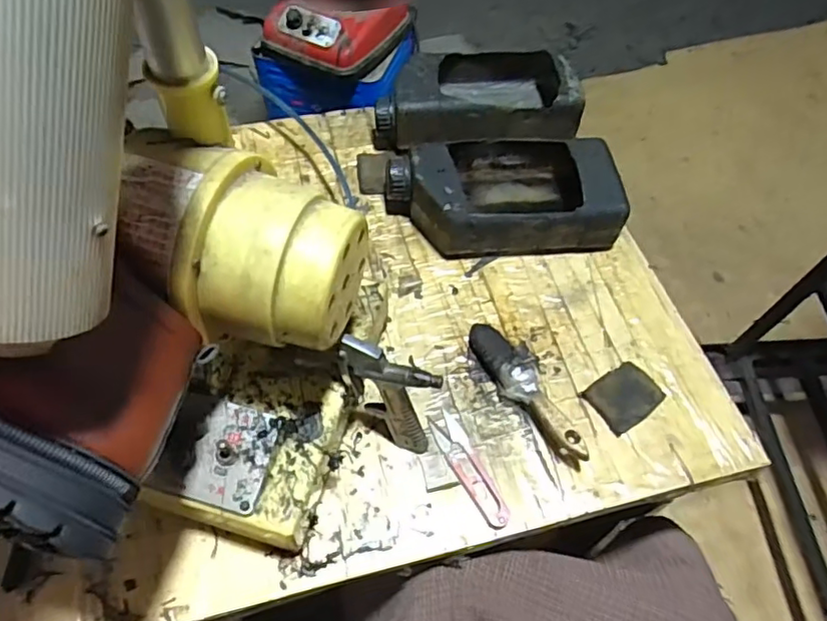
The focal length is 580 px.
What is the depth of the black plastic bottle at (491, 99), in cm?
66.2
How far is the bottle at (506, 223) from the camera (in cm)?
59.0
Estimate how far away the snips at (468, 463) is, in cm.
46.6
